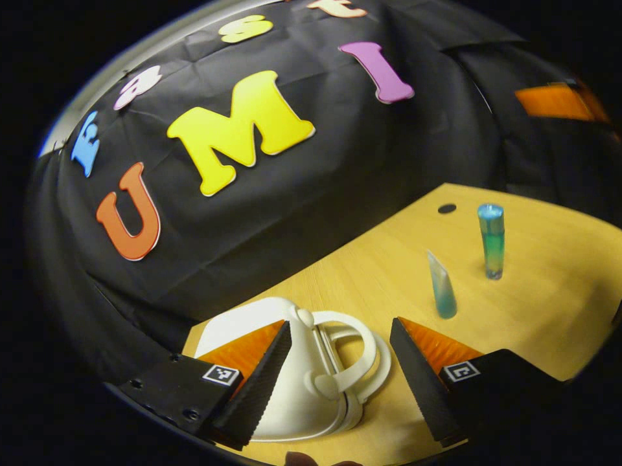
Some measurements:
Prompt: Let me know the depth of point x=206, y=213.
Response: 44.1 centimetres.

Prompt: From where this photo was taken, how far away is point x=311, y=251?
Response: 52.1 centimetres.

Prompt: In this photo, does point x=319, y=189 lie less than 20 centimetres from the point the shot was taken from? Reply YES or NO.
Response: NO.

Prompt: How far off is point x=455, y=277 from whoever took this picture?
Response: 25.3 centimetres.

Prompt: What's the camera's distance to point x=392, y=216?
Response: 54.0 centimetres.

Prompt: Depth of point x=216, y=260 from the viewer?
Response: 48.0 centimetres.

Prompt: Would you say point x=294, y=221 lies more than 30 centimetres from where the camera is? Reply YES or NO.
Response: YES.

